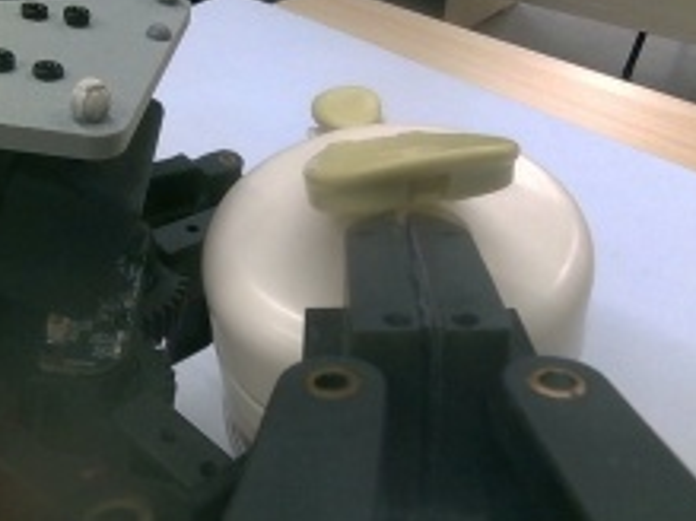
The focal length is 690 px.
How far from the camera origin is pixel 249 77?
0.43m

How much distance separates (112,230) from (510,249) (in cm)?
6.3

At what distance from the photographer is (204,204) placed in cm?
19.4

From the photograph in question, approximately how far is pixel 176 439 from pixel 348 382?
0.198ft

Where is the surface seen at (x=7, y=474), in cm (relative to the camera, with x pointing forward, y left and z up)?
(10.9, 5.4, -3.4)

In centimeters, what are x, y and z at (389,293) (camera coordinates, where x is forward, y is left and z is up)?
(8.4, -0.5, -0.4)

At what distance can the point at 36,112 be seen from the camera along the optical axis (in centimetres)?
9.0

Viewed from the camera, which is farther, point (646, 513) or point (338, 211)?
point (338, 211)

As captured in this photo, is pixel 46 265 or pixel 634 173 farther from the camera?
pixel 634 173

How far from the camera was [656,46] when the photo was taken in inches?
72.61

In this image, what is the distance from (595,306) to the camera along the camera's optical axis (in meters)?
0.27

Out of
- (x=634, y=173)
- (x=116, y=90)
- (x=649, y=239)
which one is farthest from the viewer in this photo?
(x=634, y=173)

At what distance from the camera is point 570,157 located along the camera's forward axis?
34.8cm

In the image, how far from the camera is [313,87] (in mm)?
420

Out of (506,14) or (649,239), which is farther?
(506,14)

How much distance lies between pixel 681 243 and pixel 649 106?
162mm

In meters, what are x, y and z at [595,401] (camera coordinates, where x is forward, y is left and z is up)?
(0.067, -0.024, -0.013)

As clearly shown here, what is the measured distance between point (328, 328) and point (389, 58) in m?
0.38

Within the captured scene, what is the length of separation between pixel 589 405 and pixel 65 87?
0.08 m

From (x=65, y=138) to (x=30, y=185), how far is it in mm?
17

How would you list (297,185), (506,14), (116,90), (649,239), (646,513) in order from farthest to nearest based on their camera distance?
(506,14), (649,239), (297,185), (116,90), (646,513)

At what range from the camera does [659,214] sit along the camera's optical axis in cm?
31.1

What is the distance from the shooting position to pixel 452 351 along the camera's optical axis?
0.253ft
